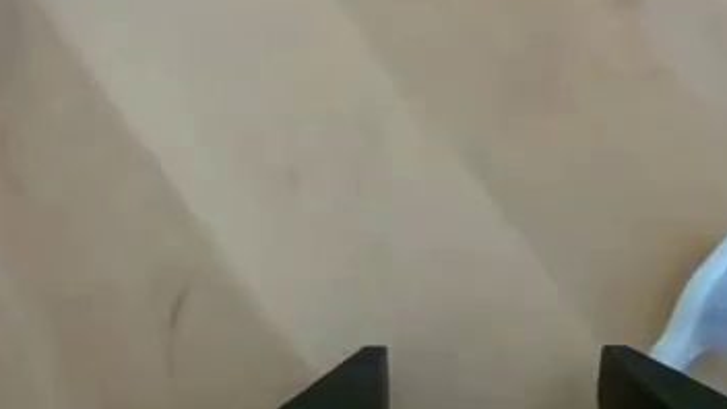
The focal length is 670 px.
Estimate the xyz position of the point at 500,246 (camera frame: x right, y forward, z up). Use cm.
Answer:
(2.5, 12.1, -0.8)

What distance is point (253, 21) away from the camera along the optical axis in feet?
0.444

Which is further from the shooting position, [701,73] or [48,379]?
[701,73]

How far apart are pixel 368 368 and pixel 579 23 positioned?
88 mm

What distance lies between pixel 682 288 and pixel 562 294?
0.93 inches

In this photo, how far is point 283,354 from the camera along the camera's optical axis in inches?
4.46

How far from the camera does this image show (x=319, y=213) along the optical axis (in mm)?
122

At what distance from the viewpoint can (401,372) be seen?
11.3 cm

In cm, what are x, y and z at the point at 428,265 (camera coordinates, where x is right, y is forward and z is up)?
(1.2, 11.9, -1.1)

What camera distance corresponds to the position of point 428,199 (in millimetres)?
124

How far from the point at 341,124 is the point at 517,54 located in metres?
0.039

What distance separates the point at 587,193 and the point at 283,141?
5.8cm

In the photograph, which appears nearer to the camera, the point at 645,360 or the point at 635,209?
the point at 645,360

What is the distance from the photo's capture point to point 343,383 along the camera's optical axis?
0.086 metres

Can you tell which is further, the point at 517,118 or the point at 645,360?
the point at 517,118

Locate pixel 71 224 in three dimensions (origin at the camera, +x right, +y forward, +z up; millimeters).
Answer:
(-50, 120, -4)

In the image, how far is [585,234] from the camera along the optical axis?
122 mm

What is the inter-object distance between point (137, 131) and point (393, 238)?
0.050 m

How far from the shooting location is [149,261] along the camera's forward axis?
0.388ft

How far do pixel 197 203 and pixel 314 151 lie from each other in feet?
0.076

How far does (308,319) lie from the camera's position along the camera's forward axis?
0.115 metres
